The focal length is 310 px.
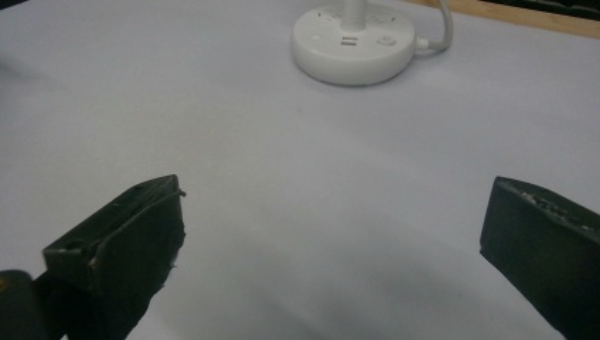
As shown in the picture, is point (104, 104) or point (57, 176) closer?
point (57, 176)

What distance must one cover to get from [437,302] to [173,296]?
14.1 centimetres

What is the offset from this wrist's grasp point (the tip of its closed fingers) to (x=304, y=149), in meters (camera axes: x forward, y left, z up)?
(0.120, 0.005, 0.022)

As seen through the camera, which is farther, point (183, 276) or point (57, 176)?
point (57, 176)

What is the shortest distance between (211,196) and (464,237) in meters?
0.161

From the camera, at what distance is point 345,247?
0.595 feet

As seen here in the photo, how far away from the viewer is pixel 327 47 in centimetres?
26.8

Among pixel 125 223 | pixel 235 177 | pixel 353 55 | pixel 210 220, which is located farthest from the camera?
pixel 353 55

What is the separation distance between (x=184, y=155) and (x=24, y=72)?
9.03 inches

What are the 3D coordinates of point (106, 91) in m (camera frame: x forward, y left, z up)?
(0.290, 0.183, 0.074)

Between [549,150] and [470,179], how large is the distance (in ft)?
0.228

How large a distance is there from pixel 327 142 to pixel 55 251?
0.196 metres

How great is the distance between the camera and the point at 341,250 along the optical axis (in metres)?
0.180

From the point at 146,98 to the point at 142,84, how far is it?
0.025 m

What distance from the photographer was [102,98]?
0.929 feet

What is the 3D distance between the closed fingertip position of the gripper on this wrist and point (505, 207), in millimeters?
56

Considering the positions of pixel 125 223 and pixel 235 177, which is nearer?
pixel 125 223

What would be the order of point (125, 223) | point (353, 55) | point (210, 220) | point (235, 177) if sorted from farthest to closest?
point (353, 55) → point (235, 177) → point (210, 220) → point (125, 223)

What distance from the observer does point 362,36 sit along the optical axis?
277mm

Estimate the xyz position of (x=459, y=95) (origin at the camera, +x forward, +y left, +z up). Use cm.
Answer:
(26.6, -13.9, 6.4)

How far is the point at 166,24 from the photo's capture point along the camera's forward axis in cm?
37.2

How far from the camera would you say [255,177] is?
0.712 feet

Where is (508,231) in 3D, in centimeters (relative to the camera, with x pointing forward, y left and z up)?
(7.7, -5.3, -1.6)

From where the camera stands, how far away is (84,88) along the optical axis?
294mm

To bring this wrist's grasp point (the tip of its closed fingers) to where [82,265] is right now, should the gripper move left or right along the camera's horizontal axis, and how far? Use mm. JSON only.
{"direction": "left", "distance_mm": 47}

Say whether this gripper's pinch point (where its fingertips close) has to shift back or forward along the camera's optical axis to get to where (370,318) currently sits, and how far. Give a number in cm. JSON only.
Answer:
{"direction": "forward", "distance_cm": 4.4}

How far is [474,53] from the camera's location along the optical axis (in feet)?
1.007
